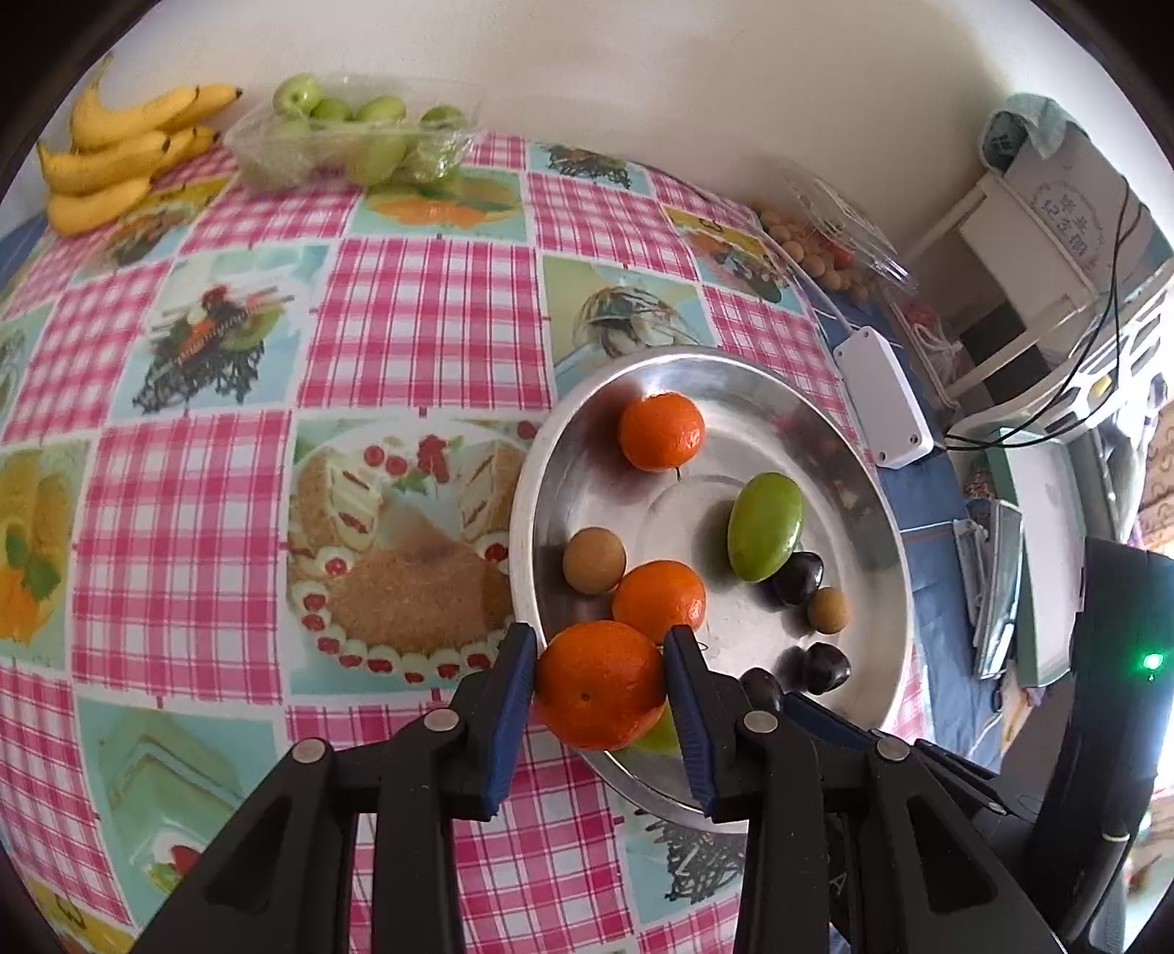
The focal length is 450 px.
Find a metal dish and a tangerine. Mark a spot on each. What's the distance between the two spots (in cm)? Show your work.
Metal dish: pixel (577, 481), depth: about 20.1 cm
Tangerine: pixel (662, 594), depth: about 16.4 cm
Offset across the image: about 5.5 cm
Depth offset = 20.1 - 16.4 = 3.7 cm
Straight-line distance = sqrt(offset across the image^2 + depth offset^2) = sqrt(5.5^2 + 3.7^2) = 6.6 cm
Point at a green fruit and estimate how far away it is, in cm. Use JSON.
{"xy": [768, 508], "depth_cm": 20.0}
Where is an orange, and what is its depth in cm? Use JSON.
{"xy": [596, 677], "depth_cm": 10.9}
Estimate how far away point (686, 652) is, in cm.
10.5
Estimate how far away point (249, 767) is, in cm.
11.2
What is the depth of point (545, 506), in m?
0.182
